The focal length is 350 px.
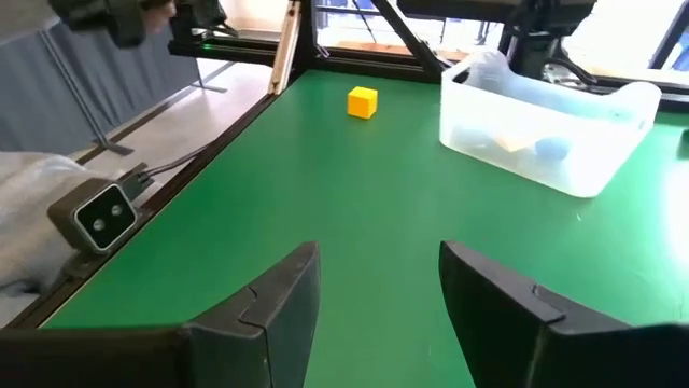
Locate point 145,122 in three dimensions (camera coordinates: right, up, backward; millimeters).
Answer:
(-1288, 463, -2192)

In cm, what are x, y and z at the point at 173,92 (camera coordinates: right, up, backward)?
(-122.5, 71.7, -241.5)

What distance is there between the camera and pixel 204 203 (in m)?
0.342

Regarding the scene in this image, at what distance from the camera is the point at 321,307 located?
0.842 ft

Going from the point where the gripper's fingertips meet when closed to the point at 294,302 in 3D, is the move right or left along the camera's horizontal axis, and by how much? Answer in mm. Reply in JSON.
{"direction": "left", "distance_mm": 23}

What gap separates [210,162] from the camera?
398mm

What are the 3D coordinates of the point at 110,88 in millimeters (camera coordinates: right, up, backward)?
(-1362, 605, -1971)

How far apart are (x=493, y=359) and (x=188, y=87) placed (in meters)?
2.860

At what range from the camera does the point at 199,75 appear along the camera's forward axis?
2618 millimetres

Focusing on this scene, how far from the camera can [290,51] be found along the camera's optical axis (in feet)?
1.795

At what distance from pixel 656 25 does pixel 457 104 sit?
275.4cm

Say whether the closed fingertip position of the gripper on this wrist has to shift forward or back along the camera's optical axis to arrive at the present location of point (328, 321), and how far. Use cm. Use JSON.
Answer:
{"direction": "forward", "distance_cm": 13.9}

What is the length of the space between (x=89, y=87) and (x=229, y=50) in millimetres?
1719

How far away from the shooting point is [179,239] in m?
0.305

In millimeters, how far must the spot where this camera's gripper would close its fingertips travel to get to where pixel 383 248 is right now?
194

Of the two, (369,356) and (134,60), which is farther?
(134,60)

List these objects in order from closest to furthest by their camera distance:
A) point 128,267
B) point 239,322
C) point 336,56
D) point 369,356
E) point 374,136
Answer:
point 239,322 < point 369,356 < point 128,267 < point 374,136 < point 336,56

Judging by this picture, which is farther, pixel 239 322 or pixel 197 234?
pixel 197 234

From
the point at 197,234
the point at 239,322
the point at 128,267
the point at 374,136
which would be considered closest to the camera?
the point at 239,322

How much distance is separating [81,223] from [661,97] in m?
0.717

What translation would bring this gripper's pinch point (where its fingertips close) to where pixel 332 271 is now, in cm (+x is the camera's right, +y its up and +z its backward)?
(-2.6, -4.1, -17.3)

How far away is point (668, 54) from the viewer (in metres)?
2.058

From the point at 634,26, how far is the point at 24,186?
10.495 feet

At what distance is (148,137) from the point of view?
6.742 ft

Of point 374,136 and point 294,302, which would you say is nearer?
point 294,302

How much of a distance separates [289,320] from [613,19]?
10.819 ft

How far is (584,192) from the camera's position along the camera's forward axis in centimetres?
34.9
